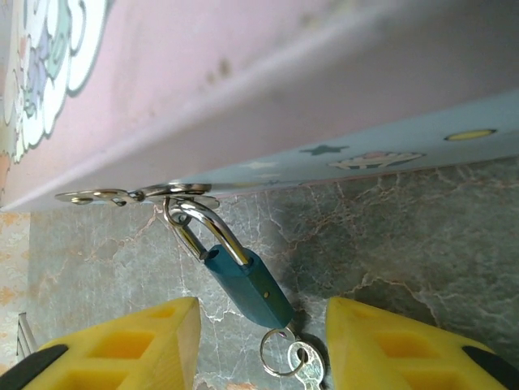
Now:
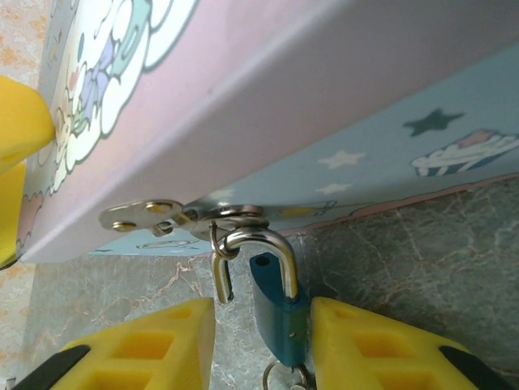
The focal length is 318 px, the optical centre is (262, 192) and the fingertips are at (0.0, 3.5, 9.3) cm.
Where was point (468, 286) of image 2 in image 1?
[374, 218]
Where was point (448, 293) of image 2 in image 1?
[360, 224]
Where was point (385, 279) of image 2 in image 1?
[316, 215]
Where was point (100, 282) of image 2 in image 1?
[89, 225]
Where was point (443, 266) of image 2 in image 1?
[358, 201]
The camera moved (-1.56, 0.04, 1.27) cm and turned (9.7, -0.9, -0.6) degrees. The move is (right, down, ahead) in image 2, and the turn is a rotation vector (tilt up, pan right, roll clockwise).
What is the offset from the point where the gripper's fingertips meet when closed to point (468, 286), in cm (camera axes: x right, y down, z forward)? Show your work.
Same point in image 1: (374, 218)
Lens distortion: small
With the camera's turn undone = (374, 218) rotated by (-9.7, 0.9, 0.6) degrees = (382, 275)
Disparity in x = 382 - 468 = -86 px
Pixels from centre = 382 - 262 = 120 px
Depth = (focal length * move right - pixels from centre * move ahead) / disparity = (318 * (-1.56) - 120 * 1.27) / (-86) = (-496.08 - 152.4) / (-86) = -648.48 / (-86) = 7.5 cm
Right of the camera = (x - centre x) * depth / focal length = (468 - 262) * 7.5 / 318 = 4.9 cm
Down from the camera = (y - centre y) * depth / focal length = (286 - 192) * 7.5 / 318 = 2.2 cm
From the fingertips = (right, down, depth) - fingertips = (4.9, 2.2, 7.5) - (0.0, 3.5, 9.3) = (4.9, -1.3, -1.8) cm
Is that point where the fingertips would close? no
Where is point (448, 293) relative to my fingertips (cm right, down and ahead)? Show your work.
Same point in image 1: (360, 224)
Lens distortion: small
With the camera's turn undone = (360, 224) rotated by (-9.7, 0.9, 0.6) degrees = (368, 281)
Disparity in x = 368 - 448 = -80 px
Pixels from centre = 368 - 262 = 106 px
Depth = (focal length * move right - pixels from centre * move ahead) / disparity = (318 * (-1.56) - 106 * 1.27) / (-80) = (-496.08 - 134.62) / (-80) = -630.7 / (-80) = 7.9 cm
Right of the camera = (x - centre x) * depth / focal length = (448 - 262) * 7.9 / 318 = 4.6 cm
Down from the camera = (y - centre y) * depth / focal length = (293 - 192) * 7.9 / 318 = 2.5 cm
From the fingertips = (right, down, depth) - fingertips = (4.6, 2.5, 7.9) - (0.0, 3.5, 9.3) = (4.6, -1.0, -1.4) cm
Is that point where the fingertips would close? maybe
